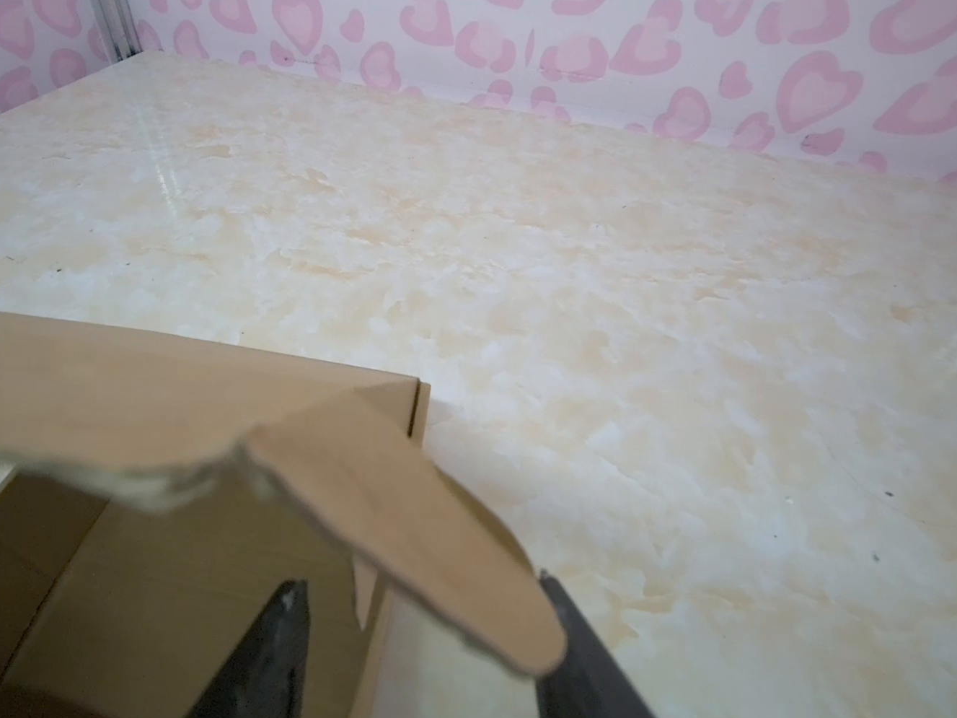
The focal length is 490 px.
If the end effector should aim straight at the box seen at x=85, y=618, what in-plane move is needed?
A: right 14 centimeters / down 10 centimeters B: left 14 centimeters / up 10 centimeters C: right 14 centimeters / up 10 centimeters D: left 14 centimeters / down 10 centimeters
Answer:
D
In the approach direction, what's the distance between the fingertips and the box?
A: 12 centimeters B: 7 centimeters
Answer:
B
